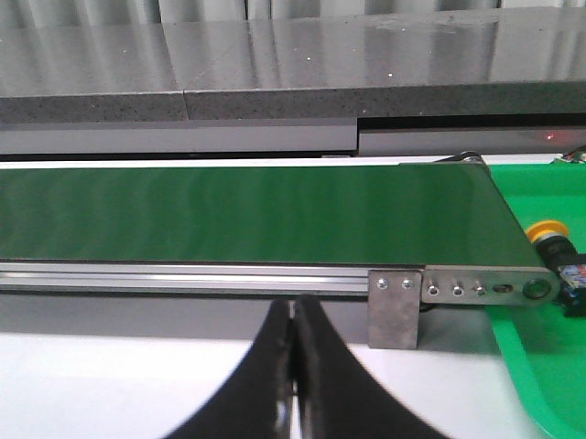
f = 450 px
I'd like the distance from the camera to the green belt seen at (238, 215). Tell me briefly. Roughly 354 millimeters.
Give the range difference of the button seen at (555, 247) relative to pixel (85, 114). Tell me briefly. Depth difference is -249 millimeters.
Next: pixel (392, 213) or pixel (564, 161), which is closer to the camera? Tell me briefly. It's pixel (392, 213).
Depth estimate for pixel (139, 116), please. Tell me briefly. Pixel (139, 116) sits about 599 millimeters away.
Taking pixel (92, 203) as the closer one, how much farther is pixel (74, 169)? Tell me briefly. Looks like 62 millimeters.
